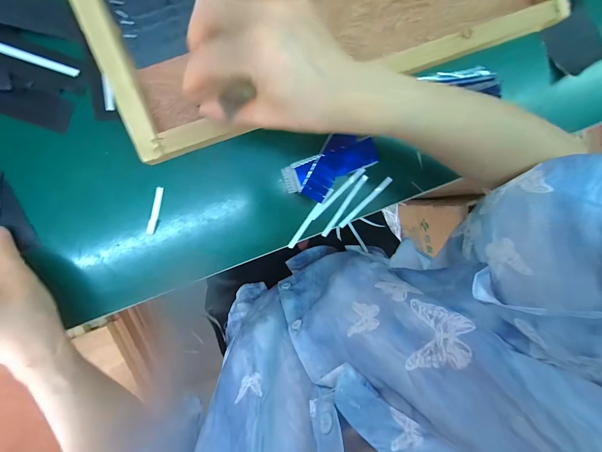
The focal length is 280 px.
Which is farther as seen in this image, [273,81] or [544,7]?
[544,7]

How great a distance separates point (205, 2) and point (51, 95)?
7.54 inches

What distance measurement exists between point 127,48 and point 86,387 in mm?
310

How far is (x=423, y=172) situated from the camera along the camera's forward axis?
0.315 metres

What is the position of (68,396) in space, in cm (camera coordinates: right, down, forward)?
(-20.2, 14.8, 24.1)

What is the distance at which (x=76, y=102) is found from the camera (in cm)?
25.8

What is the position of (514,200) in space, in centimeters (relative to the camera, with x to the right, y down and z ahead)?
(15.1, -1.8, 19.7)

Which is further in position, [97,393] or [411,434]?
[97,393]

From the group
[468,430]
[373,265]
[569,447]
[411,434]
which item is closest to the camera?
[569,447]

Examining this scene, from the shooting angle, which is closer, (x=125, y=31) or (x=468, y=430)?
(x=468, y=430)

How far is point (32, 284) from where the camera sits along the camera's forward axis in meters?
0.236

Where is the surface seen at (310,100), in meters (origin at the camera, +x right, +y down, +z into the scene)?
(0.006, -0.077, 0.170)

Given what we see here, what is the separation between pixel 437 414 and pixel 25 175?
15.19 inches

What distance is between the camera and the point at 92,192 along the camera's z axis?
0.278m

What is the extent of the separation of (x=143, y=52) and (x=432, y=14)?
0.980 ft

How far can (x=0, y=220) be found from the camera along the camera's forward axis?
25.3 cm

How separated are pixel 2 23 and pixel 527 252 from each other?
1.498 feet

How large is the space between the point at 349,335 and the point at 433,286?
0.083 m

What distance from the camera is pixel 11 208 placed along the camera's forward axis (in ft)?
0.836

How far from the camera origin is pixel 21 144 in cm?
25.4

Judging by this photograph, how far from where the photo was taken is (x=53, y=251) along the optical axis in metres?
0.269

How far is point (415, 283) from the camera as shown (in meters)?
0.247

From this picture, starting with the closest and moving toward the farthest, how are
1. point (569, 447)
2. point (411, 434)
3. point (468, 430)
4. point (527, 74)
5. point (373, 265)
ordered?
point (569, 447), point (468, 430), point (411, 434), point (373, 265), point (527, 74)
